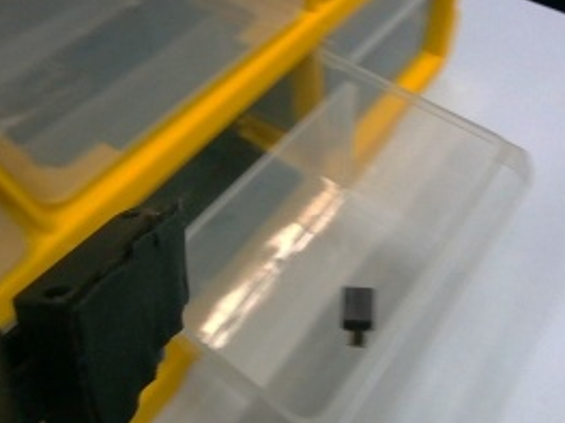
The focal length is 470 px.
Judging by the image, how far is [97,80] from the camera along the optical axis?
0.407 ft

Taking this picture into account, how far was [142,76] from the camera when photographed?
135 millimetres

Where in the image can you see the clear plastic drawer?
(355, 263)

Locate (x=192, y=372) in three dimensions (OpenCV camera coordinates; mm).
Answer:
(-42, 76, 227)

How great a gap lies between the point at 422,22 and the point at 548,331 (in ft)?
0.623

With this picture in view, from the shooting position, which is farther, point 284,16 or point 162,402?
point 162,402

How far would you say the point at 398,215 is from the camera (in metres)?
0.262

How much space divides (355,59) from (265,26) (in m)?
0.052

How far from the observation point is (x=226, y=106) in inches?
6.39

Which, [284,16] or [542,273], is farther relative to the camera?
[542,273]

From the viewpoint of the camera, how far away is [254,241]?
9.23 inches

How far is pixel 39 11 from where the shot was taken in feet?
0.342

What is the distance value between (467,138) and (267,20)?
8.3cm

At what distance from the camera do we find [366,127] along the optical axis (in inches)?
8.62

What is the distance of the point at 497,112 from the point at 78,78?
26.4 centimetres

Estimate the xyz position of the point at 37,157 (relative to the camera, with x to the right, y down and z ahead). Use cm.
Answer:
(-6.0, -1.3, 12.3)

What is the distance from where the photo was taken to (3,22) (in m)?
0.100
